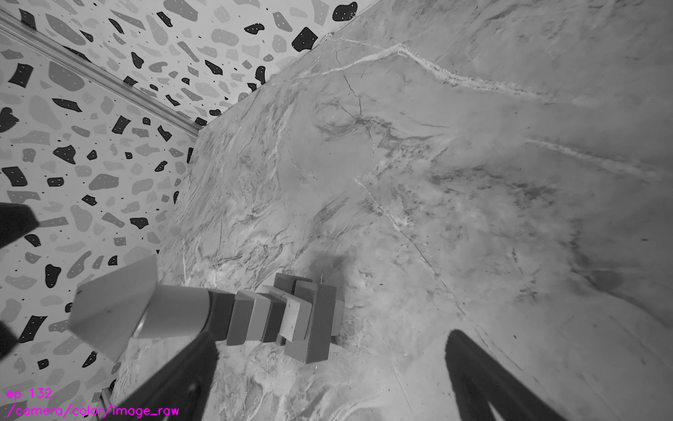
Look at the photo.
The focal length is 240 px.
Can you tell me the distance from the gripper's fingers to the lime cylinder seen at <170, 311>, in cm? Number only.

11.0

